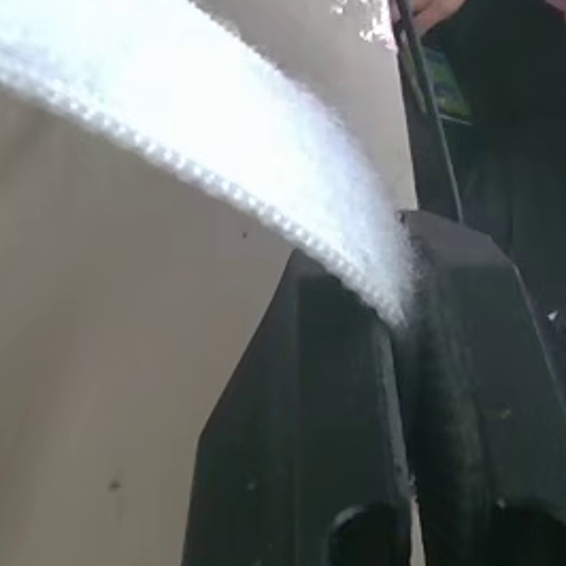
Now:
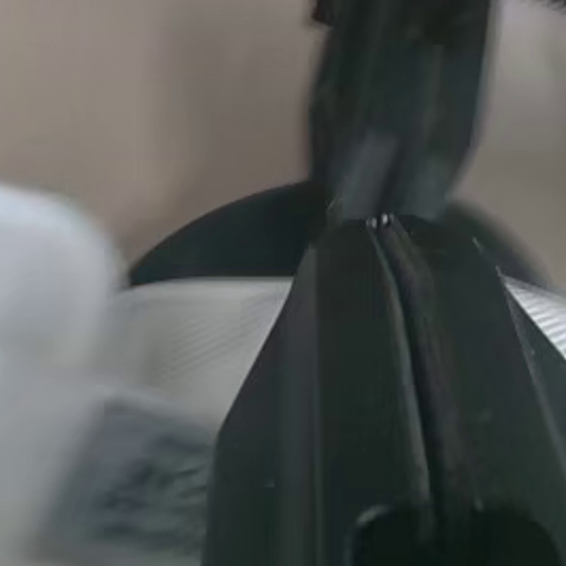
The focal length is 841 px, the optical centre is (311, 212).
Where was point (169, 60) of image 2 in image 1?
out of view
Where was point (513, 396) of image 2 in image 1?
on the gripper
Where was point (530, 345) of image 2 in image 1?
on the gripper
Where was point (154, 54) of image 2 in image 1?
out of view
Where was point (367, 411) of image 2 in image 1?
on the gripper
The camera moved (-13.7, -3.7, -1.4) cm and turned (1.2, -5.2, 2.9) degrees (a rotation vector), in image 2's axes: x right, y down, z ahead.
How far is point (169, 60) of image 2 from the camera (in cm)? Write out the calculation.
Match in image 1: out of view, so can't triangulate
Estimated depth ≈ 21.4 cm
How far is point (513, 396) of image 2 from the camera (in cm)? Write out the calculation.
Match in image 1: it moves with the camera, so can't triangulate
Estimated depth ≈ 6.3 cm
